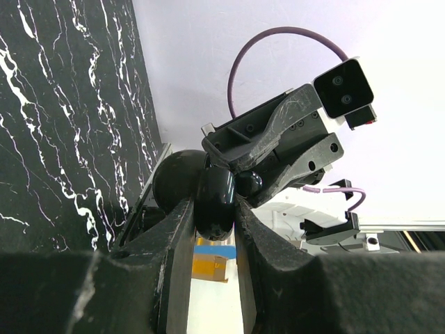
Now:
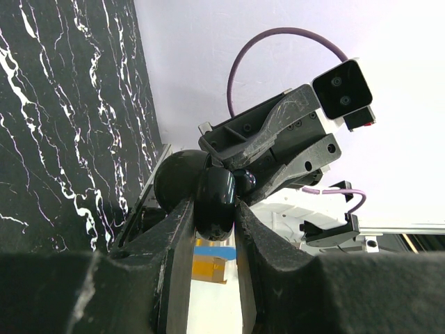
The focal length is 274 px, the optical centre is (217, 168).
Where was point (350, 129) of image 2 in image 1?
[352, 128]
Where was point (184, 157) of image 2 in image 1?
[182, 157]
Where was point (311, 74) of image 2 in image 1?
[311, 72]
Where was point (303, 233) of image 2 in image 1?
[303, 231]
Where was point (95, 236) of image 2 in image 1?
[96, 235]
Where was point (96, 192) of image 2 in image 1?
[96, 192]
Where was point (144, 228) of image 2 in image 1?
[145, 228]
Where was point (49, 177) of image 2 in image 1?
[49, 177]
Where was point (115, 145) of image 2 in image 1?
[115, 145]
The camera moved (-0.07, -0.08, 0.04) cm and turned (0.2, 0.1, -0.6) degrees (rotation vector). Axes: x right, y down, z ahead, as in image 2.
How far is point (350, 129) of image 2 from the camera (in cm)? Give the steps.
Match in image 1: (352, 128)
Lens distortion: small
Without the rotation = (352, 128) rotated by (-0.2, -0.1, 0.6) degrees = (352, 130)
Disparity in x = 352 - 350 = 2 px, too small to triangulate
Depth by eye ≈ 25.0 cm
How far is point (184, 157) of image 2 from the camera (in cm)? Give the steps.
Match in image 1: (182, 157)
Lens distortion: small
Without the rotation = (182, 157) rotated by (-0.2, -0.1, 0.6) degrees = (182, 158)
Disparity in x = 182 - 184 = -2 px, too small to triangulate
Depth by eye ≈ 15.2 cm
